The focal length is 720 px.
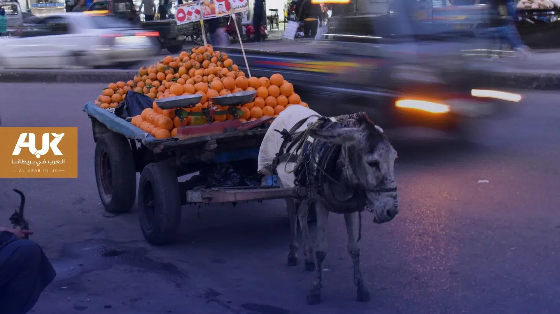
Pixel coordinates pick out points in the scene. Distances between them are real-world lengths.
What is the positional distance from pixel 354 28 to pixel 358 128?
5.04 meters

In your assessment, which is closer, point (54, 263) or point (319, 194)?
point (319, 194)

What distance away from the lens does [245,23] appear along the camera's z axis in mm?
26281

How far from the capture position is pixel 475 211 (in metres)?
6.62

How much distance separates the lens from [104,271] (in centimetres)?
548

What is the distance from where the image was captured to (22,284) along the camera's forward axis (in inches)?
155

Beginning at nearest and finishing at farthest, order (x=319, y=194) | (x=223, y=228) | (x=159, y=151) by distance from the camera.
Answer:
(x=319, y=194) < (x=159, y=151) < (x=223, y=228)

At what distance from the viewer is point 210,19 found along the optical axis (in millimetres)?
20957

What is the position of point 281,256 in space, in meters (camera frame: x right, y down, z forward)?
(0.01, 0.79, 5.71)

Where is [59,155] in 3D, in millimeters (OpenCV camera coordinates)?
(-2898, -20, 9493)

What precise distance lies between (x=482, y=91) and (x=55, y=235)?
5.06m

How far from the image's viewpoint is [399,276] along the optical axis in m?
5.18

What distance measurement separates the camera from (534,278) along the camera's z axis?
5.03 metres

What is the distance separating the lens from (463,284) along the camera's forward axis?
498 cm

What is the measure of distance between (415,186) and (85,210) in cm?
337

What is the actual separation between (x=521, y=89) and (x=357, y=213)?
34.7ft

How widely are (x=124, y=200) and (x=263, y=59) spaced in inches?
142

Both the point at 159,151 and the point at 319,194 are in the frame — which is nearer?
the point at 319,194

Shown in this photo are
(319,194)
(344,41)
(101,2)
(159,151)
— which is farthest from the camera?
(101,2)

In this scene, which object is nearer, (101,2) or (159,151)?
(159,151)

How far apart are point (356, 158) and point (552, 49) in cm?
1591

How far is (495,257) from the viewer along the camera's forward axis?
5445 millimetres

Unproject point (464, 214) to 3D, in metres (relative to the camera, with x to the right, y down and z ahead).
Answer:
(1.67, 0.52, 6.55)
